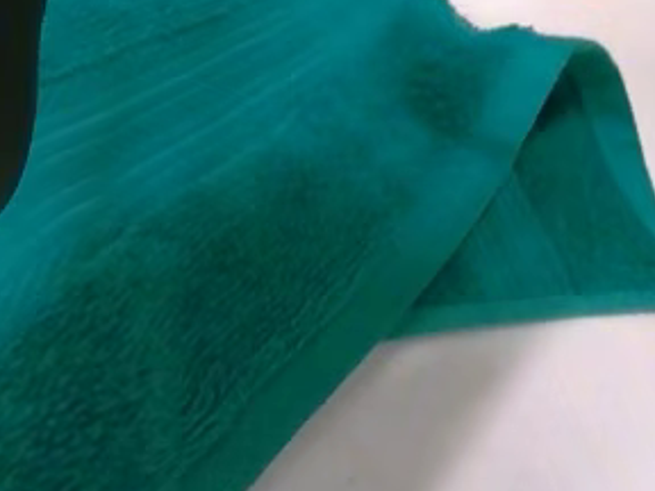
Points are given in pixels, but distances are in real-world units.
Operator: Quick check: how far is point x=365, y=403 from point x=385, y=221? Tell me briefly.
Robot: Estimated: 0.062 meters.
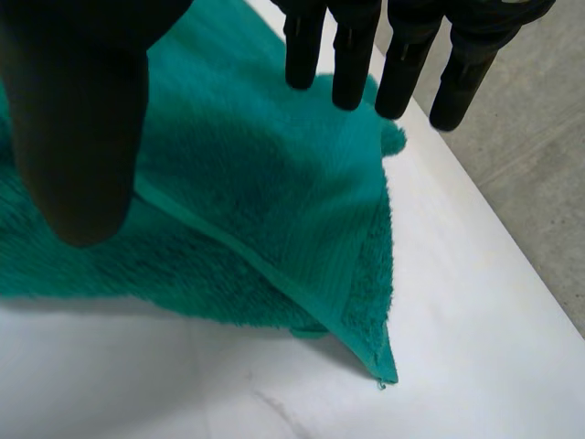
Operator: Quick check: how far is point x=426, y=132 from point x=18, y=345? Tell me briefly.
Robot: Estimated: 0.599 meters.
